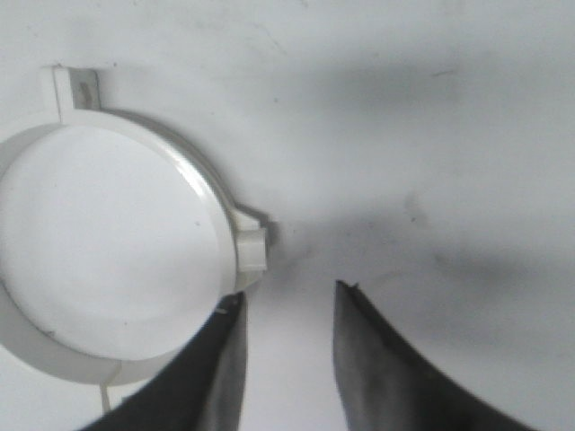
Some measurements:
1. Give the depth of point (x=320, y=416) relative to the camera.
200 mm.
2. Check: point (x=190, y=92) nearer than 300 mm to camera? Write 1 for yes and 0 for no.
1
3. Work out how far point (x=112, y=150) is from the camera's viewpoint.
183 mm.
4. Can you estimate how far point (x=112, y=150) is from point (x=286, y=394)?
130 mm.
5. Is distance camera to point (x=93, y=251) smaller than 100 mm? Write 1 for yes and 0 for no.
0
6. What is the distance between the camera and point (x=420, y=235)?
181 mm.
7. How much distance separates the camera from point (x=286, y=394)?
199 mm.
8. What depth does the camera see point (x=402, y=200) at?
179 mm.
